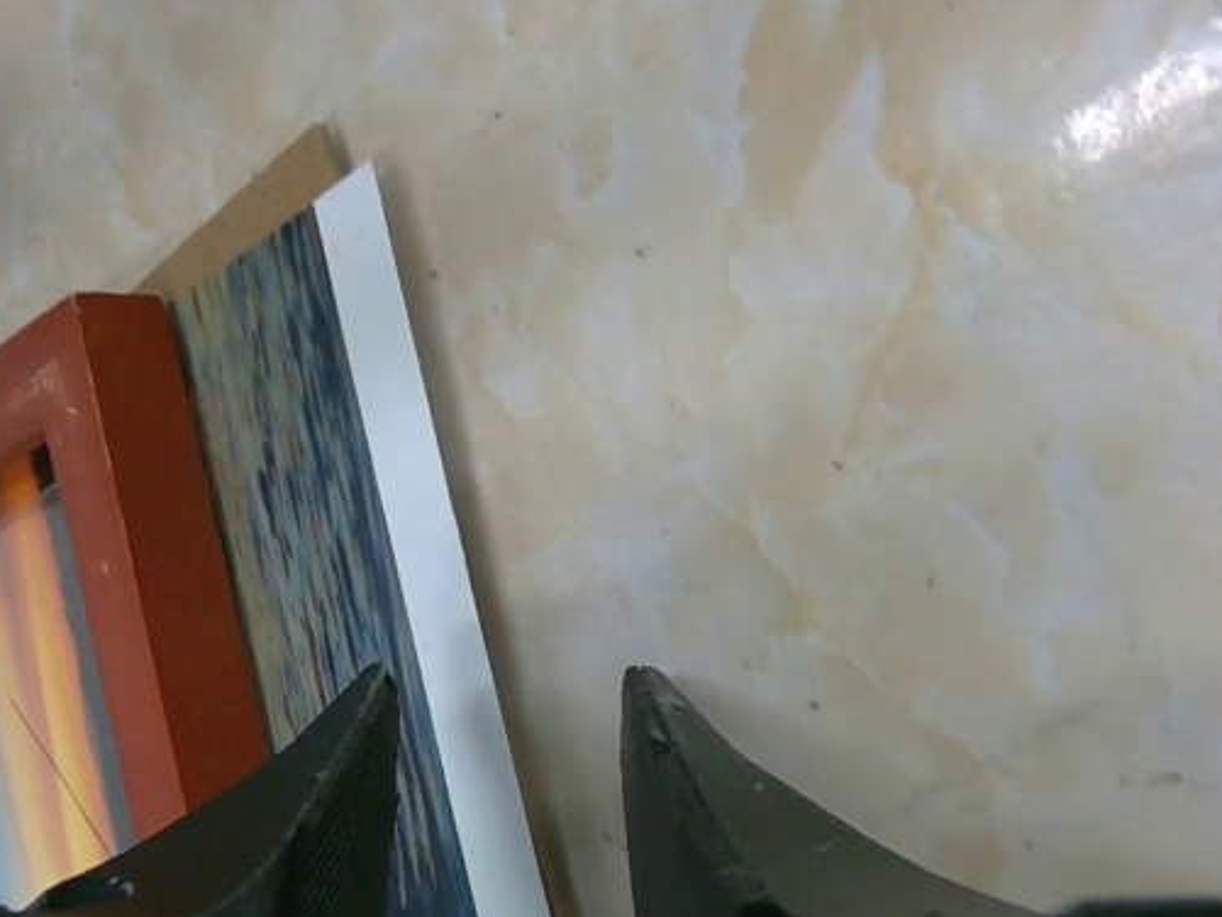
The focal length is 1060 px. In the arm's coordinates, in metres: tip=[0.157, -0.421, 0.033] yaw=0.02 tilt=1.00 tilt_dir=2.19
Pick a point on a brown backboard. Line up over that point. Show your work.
Brown backboard: pixel (267, 198)
Spot straight below the gripper: (588, 675)
Gap right in the image ≈ -0.069 m
Gap up in the image ≈ 0.080 m
Image right, in the arm's axes = (cos(yaw), sin(yaw)) = (cos(0.02), sin(0.02)) = (1.000, 0.020)
Image up, in the arm's axes = (-sin(yaw), cos(yaw)) = (-0.020, 1.000)
Move = gap right × image right + gap up × image up = -0.069 × (1.000, 0.020) + 0.080 × (-0.020, 1.000) = (-0.071, 0.079) m
Target = tip + move = (0.157, -0.421) + (-0.071, 0.079) = (0.086, -0.342) m
Distance to move = √((-0.071)² + 0.079²) = 0.106 m
Lined up before the move (within 0.02 m)? 0.106 ≥ 0.02, so no
